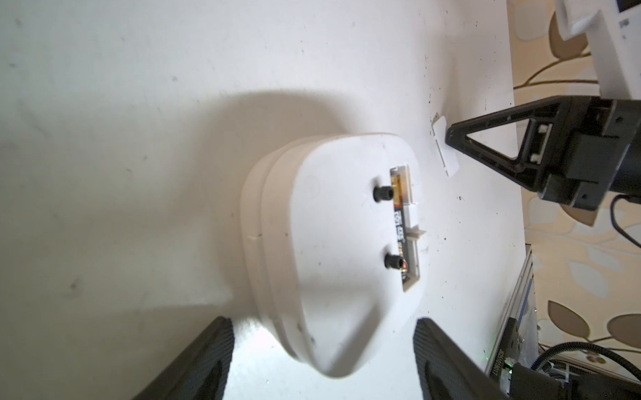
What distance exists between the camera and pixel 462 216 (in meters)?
0.257

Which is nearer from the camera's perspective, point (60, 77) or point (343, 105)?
point (60, 77)

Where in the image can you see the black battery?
(398, 219)

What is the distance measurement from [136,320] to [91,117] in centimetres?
6.1

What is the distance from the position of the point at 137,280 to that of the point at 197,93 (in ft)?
0.207

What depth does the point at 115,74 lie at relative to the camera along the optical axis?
7.2cm

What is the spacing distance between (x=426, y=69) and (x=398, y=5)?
53 mm

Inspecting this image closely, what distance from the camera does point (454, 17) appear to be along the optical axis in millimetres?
238

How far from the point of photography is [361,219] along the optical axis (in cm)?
9.9

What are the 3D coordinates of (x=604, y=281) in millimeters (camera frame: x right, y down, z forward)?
(581, 157, 476)

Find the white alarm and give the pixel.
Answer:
(317,241)

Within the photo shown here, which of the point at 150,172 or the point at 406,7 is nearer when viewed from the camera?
the point at 150,172

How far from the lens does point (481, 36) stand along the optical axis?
0.295 metres

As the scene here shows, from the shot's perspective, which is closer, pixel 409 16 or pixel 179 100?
pixel 179 100

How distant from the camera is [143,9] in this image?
0.075 meters

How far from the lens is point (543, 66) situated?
0.419 meters

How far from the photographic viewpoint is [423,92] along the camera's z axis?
0.195m

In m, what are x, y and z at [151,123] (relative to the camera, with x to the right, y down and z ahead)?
(-0.055, -0.023, 0.078)

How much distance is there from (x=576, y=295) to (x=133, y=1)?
0.808 metres
